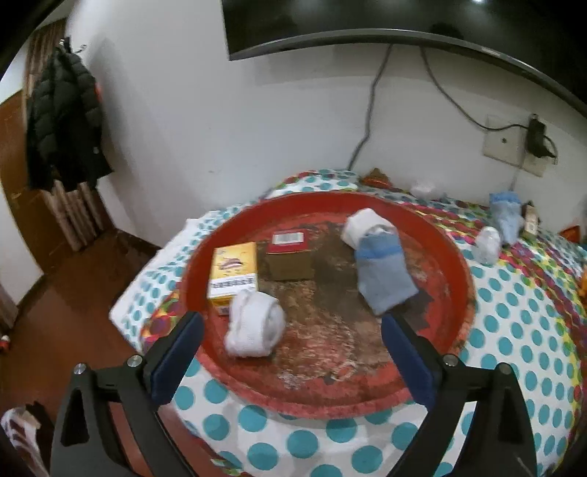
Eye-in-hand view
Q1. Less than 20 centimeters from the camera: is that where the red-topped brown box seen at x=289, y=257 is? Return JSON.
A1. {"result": false}

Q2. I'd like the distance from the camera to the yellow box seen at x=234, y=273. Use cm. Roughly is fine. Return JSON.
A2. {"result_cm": 24}

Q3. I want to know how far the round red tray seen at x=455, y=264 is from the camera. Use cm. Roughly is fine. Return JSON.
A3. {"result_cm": 21}

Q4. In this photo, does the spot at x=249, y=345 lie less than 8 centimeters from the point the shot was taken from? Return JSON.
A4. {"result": false}

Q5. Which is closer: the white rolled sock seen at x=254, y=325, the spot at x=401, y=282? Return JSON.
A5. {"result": "white rolled sock seen at x=254, y=325"}

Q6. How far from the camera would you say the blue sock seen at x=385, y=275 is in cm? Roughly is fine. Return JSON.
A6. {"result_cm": 19}

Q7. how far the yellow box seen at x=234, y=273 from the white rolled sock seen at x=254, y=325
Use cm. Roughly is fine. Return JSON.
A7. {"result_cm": 8}

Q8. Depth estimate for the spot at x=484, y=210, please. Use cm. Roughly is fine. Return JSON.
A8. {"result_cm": 34}

